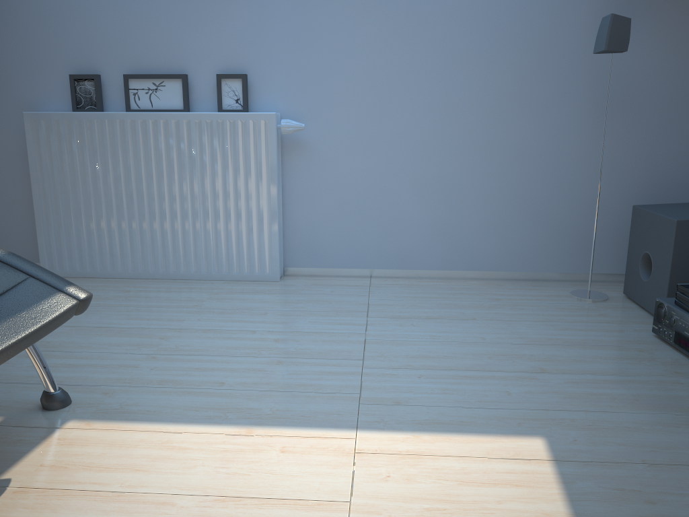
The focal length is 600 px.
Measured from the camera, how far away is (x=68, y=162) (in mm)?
2837

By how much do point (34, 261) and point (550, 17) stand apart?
2.78m

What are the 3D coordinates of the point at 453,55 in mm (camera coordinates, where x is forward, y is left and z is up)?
(2734, -498, 929)

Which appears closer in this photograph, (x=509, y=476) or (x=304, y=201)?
(x=509, y=476)

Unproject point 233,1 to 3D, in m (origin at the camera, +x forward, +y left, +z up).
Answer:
(2.74, 0.51, 1.18)

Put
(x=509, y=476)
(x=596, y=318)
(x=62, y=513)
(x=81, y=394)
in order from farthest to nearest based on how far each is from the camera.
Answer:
(x=596, y=318), (x=81, y=394), (x=509, y=476), (x=62, y=513)

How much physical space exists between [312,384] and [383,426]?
319mm

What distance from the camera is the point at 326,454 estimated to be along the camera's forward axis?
4.57ft

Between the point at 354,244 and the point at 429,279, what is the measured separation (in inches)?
16.0

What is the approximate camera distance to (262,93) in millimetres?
2828

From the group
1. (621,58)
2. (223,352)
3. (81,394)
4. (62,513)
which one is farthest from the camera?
(621,58)

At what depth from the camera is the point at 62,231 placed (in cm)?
291

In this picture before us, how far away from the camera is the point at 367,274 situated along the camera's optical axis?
299 cm

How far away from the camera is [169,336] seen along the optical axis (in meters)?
2.15

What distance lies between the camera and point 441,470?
1.33 meters

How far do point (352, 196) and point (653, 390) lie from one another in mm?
1606

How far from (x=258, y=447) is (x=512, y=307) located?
1.44m

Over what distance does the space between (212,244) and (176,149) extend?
1.57 feet

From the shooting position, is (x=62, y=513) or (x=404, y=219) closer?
(x=62, y=513)

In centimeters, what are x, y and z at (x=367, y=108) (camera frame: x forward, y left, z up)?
(281, -11, 71)

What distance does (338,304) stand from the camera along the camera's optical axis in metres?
2.54

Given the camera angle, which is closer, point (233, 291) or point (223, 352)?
point (223, 352)

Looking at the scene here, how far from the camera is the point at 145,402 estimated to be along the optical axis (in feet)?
5.42
